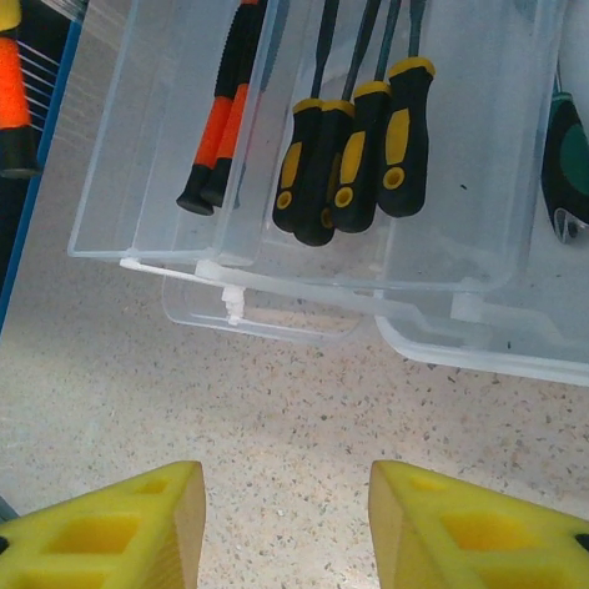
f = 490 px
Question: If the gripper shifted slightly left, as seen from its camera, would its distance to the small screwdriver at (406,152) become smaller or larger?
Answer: larger

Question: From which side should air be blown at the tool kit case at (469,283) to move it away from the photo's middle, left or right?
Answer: left

